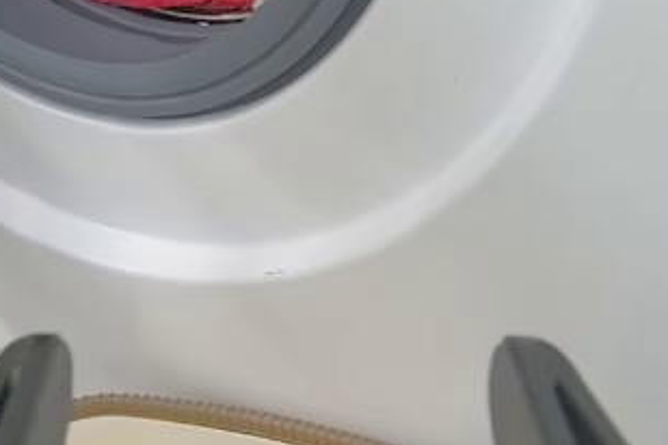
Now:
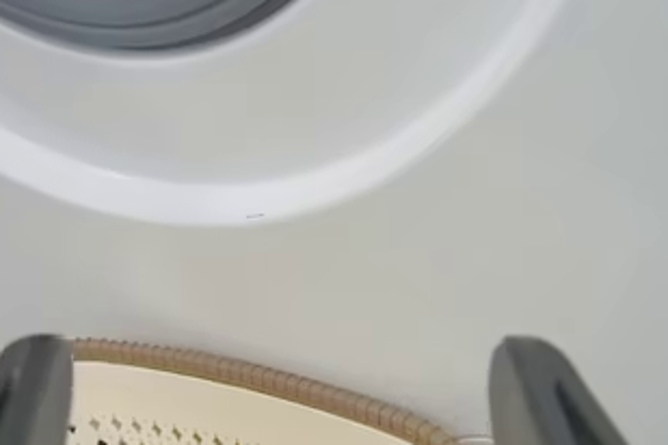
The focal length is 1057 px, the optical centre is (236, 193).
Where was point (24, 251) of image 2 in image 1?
[46, 311]
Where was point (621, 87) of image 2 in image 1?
[620, 148]
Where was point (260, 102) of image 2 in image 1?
[277, 165]
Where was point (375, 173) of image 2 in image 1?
[388, 231]
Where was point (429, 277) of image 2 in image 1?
[442, 328]
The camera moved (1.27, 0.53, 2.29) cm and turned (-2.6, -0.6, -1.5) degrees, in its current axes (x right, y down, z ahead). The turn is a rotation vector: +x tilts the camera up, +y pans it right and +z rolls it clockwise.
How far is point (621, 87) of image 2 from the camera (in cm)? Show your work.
In image 1: (620, 148)
Lens distortion: small
Without the rotation = (620, 148) rotated by (2.6, 0.6, 1.5) degrees = (635, 110)
Disparity in y = 110 - 87 = 23 px
Pixels from centre = 110 - 193 = -83 px
Depth = (focal length · move down - pixels from centre · move ahead) / disparity = (1057 · 0.53 - (-83) · 2.29) / 23 = (560.21 - (-190.07)) / 23 = 750.28 / 23 = 32.6 cm
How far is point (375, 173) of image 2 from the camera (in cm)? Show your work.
In image 1: (388, 231)
Lens distortion: small
Without the rotation = (388, 231) rotated by (2.6, 0.6, 1.5) degrees = (399, 187)
Disparity in x = 399 - 375 = 24 px
Pixels from centre = 399 - 236 = 163 px
Depth = (focal length · move right - pixels from centre · move ahead) / disparity = (1057 · 1.27 - 163 · 2.29) / 24 = (1342.39 - 373.27) / 24 = 969.12 / 24 = 40.4 cm
